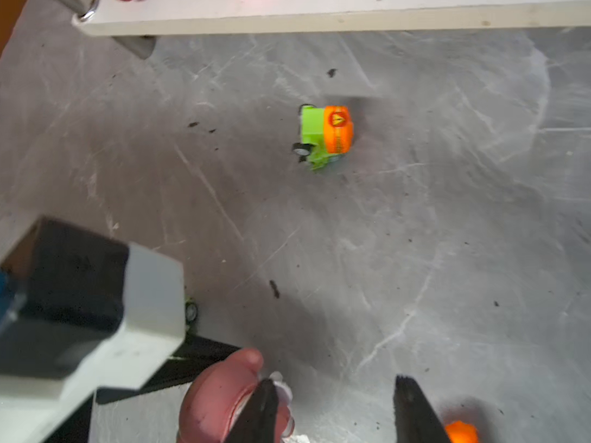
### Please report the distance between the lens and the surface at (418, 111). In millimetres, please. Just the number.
238

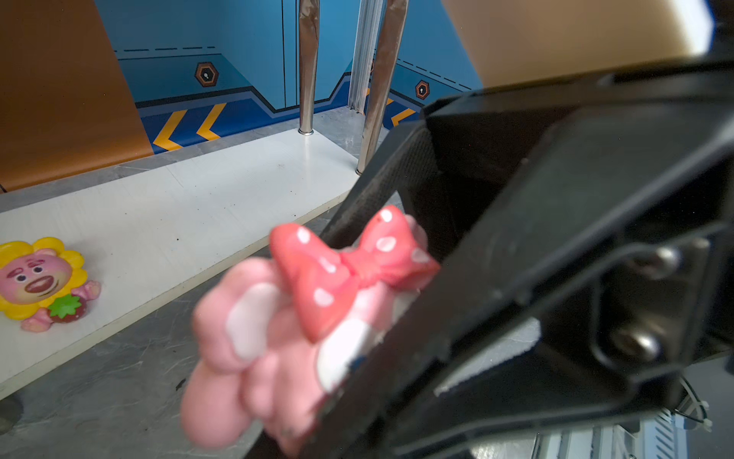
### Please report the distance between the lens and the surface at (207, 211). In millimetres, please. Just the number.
333

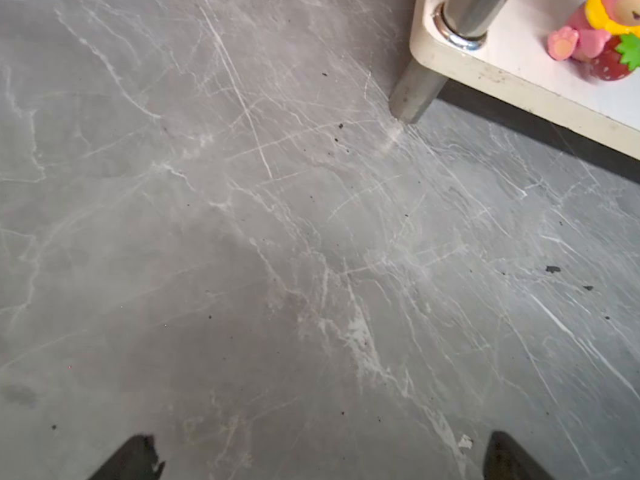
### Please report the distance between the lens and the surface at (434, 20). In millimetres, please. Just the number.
204

